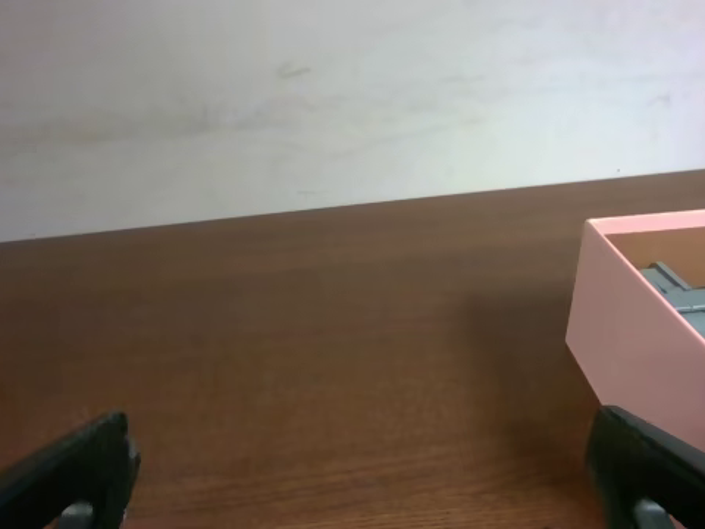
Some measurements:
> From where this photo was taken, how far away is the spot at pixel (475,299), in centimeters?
41.8 centimeters
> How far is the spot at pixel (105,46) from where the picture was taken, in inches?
20.7 inches
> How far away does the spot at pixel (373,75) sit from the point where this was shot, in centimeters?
55.0 centimeters
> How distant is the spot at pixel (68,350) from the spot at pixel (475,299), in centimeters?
35.5 centimeters
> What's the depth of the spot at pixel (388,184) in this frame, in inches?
24.2 inches
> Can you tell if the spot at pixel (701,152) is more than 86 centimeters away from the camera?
No
